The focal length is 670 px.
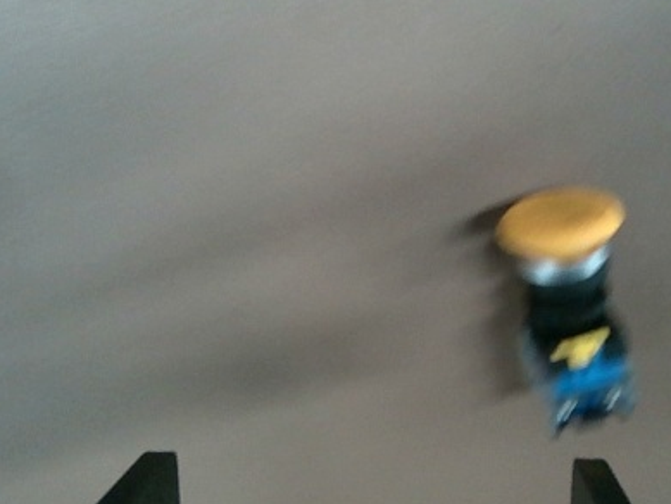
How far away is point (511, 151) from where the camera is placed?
22.1cm

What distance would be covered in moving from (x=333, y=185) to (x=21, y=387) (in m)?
0.14

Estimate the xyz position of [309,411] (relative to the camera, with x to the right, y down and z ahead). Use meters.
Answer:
(-0.009, 0.062, 0.263)

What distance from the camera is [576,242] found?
210mm

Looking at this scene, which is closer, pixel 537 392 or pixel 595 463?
pixel 595 463

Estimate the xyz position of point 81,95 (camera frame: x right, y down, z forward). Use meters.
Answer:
(-0.076, -0.047, 0.211)

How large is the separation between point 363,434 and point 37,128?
15.9cm

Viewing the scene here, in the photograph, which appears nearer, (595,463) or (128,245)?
(595,463)

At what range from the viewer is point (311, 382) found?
257 mm

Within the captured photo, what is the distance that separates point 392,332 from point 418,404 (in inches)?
1.40

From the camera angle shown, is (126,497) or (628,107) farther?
(628,107)

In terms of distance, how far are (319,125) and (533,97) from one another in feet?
0.23

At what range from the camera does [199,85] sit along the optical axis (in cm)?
21.0

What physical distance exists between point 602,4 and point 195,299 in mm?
168

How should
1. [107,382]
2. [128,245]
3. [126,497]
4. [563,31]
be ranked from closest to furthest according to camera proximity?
[126,497], [563,31], [128,245], [107,382]

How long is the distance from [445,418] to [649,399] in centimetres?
8.7

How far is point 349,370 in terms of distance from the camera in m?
0.26

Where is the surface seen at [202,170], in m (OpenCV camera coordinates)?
(-0.042, -0.026, 0.221)

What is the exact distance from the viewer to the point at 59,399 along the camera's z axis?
0.842 ft

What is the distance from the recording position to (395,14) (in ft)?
0.66

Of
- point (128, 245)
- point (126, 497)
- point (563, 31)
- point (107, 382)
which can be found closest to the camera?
point (126, 497)

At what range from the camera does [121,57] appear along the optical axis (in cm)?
20.6

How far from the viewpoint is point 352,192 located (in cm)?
22.6
